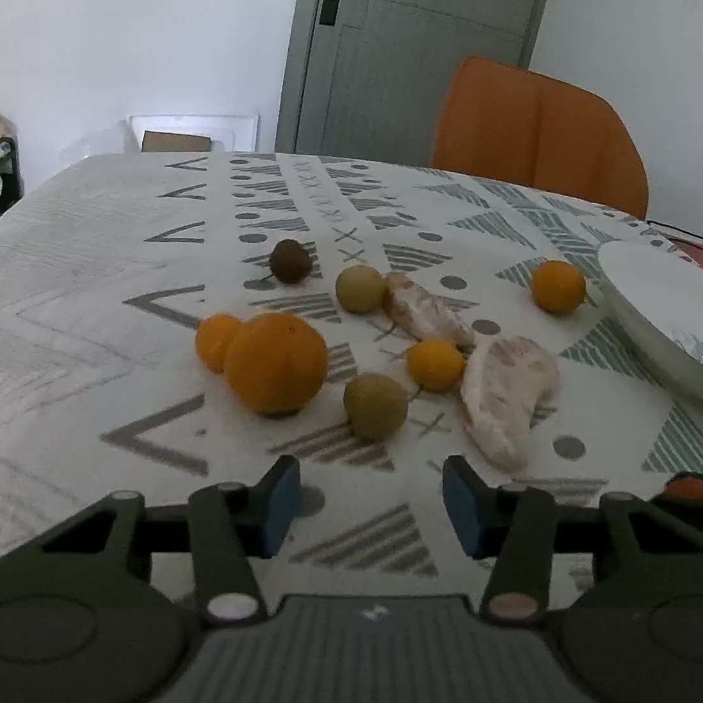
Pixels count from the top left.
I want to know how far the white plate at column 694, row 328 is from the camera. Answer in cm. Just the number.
33.9

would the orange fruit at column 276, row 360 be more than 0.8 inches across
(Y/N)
Y

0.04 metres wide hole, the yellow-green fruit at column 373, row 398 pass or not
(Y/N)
Y

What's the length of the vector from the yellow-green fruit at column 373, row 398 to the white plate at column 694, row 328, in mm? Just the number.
310

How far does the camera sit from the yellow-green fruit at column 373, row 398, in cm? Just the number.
19.1

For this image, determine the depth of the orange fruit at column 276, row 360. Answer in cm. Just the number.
18.2

